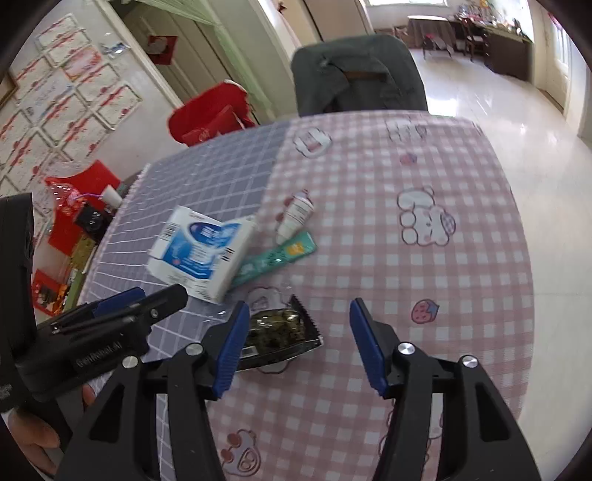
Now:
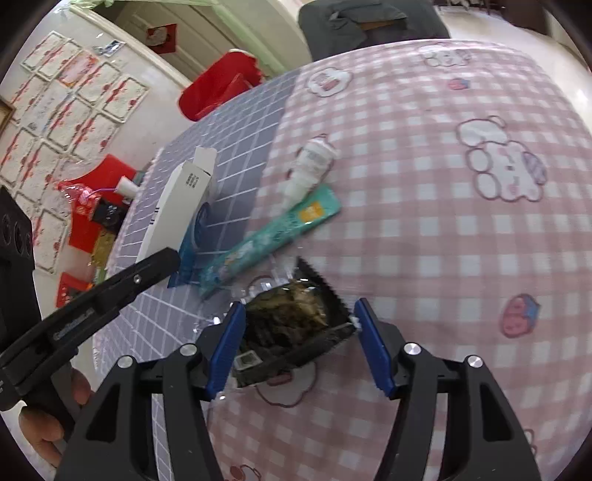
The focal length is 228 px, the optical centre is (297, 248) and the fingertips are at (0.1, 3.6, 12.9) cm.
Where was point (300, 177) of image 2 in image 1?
[289, 222]
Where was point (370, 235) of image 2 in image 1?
[332, 263]
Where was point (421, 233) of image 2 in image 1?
[363, 263]
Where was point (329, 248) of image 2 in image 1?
[305, 270]
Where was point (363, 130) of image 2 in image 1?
[334, 191]
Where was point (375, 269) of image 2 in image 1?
[334, 284]
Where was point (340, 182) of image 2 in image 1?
[315, 228]
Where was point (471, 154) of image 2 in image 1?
[403, 215]
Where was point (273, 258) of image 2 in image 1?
[267, 275]
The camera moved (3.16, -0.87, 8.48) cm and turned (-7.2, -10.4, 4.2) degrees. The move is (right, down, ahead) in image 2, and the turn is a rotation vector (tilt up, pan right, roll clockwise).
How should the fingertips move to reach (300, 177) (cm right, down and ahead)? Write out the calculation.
Same point in image 1: (289, 222)
Lens distortion: small
With the camera's turn undone = (289, 222) rotated by (7.2, 10.4, -4.2) degrees = (328, 191)
Parallax in x = 328 − 300 = 28 px
Pixels from centre = 328 − 297 = 31 px
Depth = (focal length × move right − pixels from centre × move ahead) ÷ parallax = (228 × 3.16 − 31 × 8.48) ÷ 28 = (720.48 − 262.88) ÷ 28 = 457.6 ÷ 28 = 16.3 cm
Right of the camera ≈ 0.2 cm
Down from the camera ≈ -5.3 cm
From the fingertips = (right, down, depth) − fingertips = (0.2, -5.3, 16.3) − (0.1, 3.6, 12.9) = (0.1, -8.9, 3.4) cm
Between the fingers? no
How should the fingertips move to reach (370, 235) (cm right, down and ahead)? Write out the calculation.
Same point in image 1: (332, 263)
Lens distortion: small
With the camera's turn undone = (332, 263) rotated by (7.2, 10.4, -4.2) degrees = (376, 230)
Parallax in x = 376 − 370 = 6 px, too small to triangulate
Depth ≈ 13.6 cm
Right of the camera = (x − centre x) × depth ÷ focal length = (370 − 297) × 13.6 ÷ 228 = 4.4 cm
Down from the camera = (y − centre y) × depth ÷ focal length = (235 − 248) × 13.6 ÷ 228 = -0.8 cm
From the fingertips = (right, down, depth) − fingertips = (4.4, -0.8, 13.6) − (0.1, 3.6, 12.9) = (4.3, -4.4, 0.7) cm
Between the fingers? no
